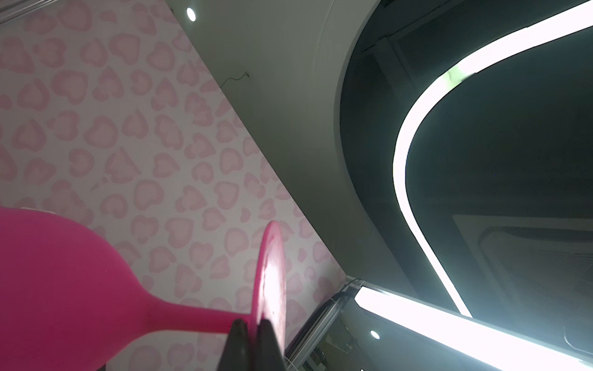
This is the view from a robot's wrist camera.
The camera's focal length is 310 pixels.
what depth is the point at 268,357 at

7.9 cm from the camera.

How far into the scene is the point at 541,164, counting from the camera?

That's 192.5 cm.

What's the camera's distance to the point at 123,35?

Approximately 67.0 cm.

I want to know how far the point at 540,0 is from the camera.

163.7 cm or so.

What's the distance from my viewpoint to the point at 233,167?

The camera is 83.2 cm from the point at 233,167.

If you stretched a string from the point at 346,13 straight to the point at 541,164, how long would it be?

131.6 cm or so.

